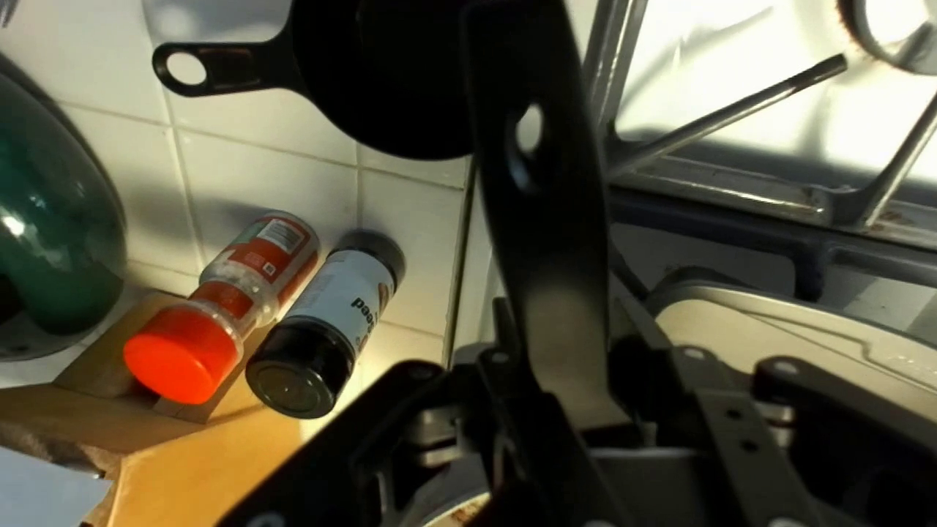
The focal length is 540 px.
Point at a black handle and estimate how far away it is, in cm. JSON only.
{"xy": [540, 219], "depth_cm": 11.6}
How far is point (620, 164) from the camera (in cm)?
25.9
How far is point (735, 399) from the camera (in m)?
0.102
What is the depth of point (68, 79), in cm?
30.3
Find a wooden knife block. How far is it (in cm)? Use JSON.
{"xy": [212, 468], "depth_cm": 33.3}
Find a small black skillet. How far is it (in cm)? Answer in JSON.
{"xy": [388, 80], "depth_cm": 25.2}
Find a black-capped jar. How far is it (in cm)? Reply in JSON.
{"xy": [329, 322], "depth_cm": 25.9}
